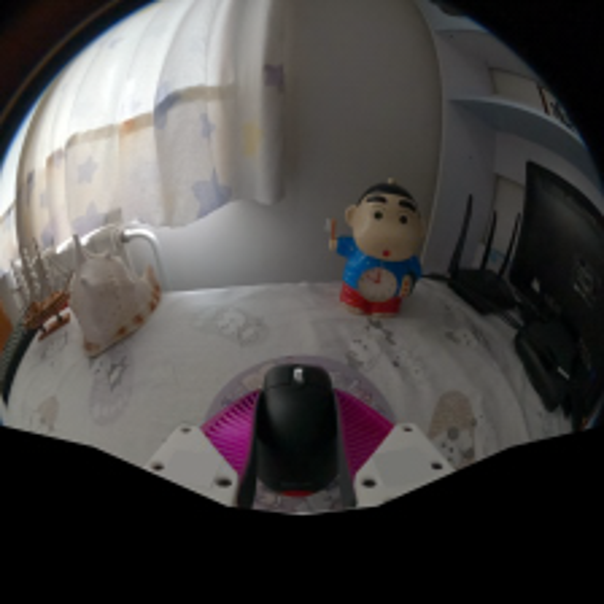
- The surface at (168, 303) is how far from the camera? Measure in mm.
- 405 mm.
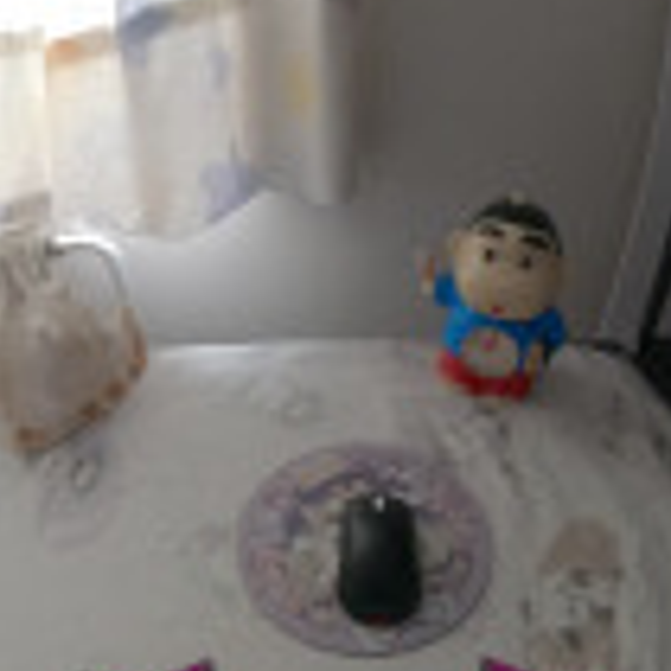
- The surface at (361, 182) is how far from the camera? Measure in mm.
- 829 mm.
